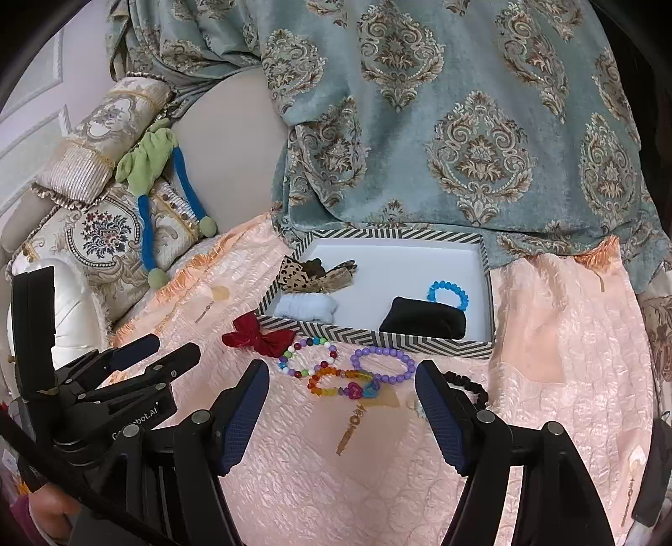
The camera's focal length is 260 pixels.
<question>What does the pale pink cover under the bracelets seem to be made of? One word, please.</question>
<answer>Fabric</answer>
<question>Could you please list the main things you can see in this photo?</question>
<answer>Bracelets, bows, a box, a pouch, cushions, covers, a soft toy, grippers</answer>
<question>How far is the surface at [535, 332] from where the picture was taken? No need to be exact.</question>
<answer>About 27cm.</answer>
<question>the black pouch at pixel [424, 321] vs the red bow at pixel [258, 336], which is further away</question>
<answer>Probably the red bow.</answer>
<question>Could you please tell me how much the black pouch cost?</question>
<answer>Sorry, the photo can't show its price.</answer>
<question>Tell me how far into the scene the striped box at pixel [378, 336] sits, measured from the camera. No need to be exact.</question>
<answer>Maybe 30cm.</answer>
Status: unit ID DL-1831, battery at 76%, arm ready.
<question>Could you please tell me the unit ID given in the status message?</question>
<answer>The unit ID is DL-1831.</answer>
